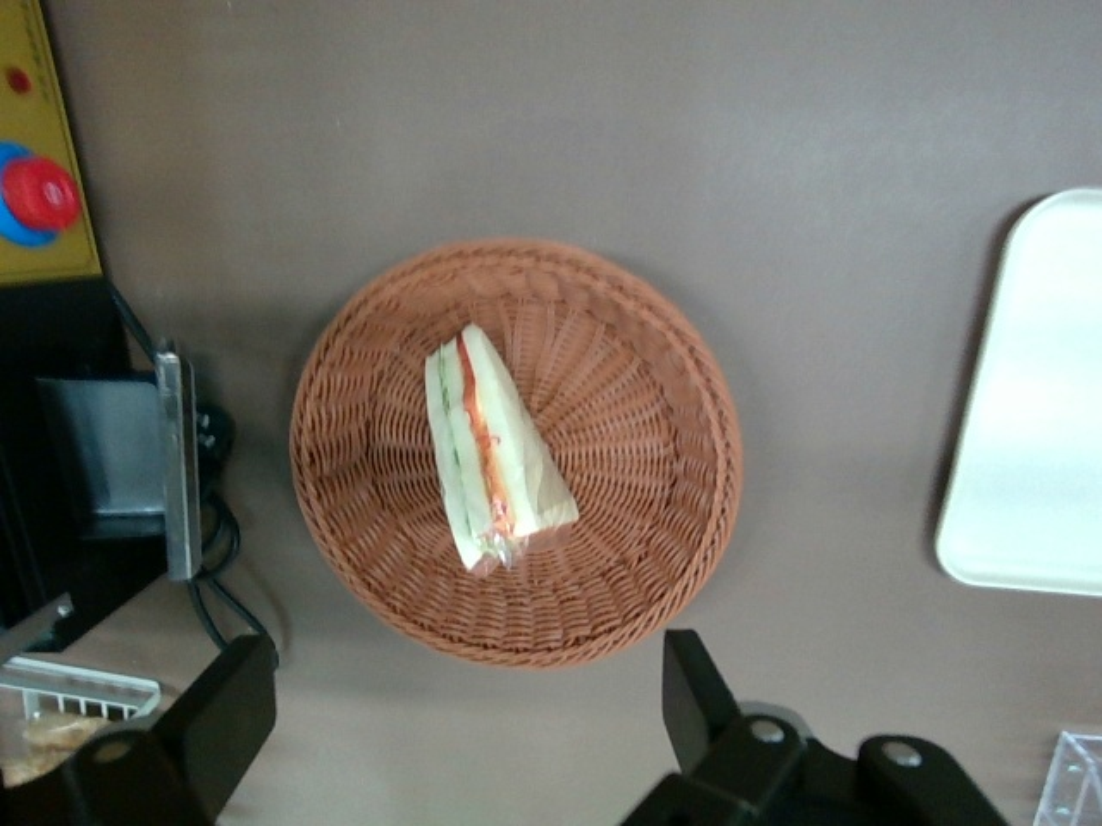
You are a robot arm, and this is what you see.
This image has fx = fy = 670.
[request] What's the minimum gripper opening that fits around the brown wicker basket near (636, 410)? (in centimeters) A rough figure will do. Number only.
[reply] 29
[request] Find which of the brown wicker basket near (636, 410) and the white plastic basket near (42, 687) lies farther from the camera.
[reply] white plastic basket
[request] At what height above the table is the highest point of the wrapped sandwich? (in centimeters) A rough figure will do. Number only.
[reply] 13
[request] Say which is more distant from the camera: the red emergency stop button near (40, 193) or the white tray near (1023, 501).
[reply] white tray
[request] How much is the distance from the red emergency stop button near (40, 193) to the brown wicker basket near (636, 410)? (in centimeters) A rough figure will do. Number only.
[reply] 38
